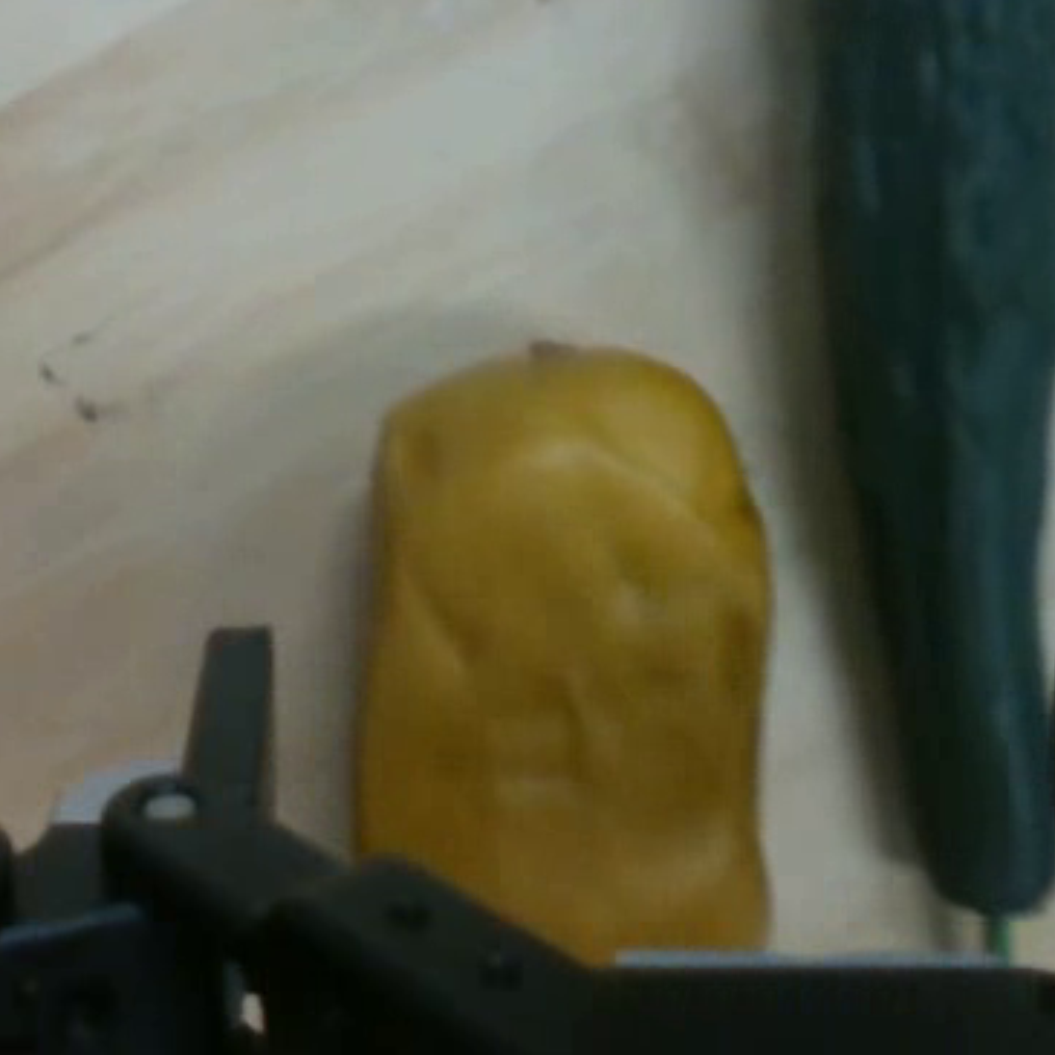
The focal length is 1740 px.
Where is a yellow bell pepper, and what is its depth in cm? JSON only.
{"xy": [570, 541], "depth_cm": 21.5}
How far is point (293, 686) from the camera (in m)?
0.26
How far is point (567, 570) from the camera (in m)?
0.21
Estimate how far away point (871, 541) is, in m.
0.25
